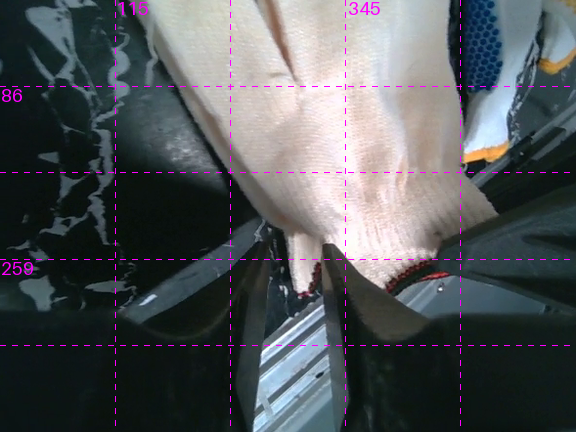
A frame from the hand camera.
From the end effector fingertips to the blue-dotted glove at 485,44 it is 15.1 centimeters.
